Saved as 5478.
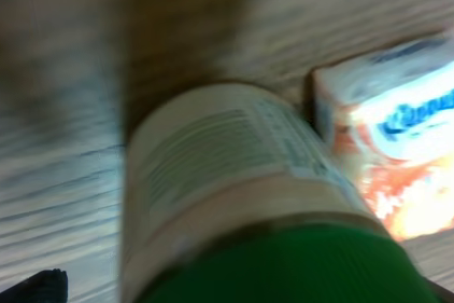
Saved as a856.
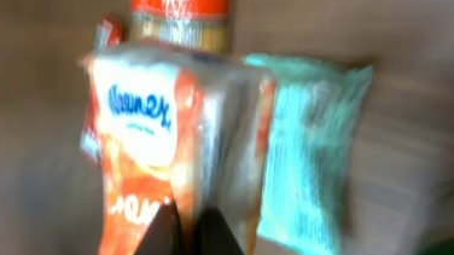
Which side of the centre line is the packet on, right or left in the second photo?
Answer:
right
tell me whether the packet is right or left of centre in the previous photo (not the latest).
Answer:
right
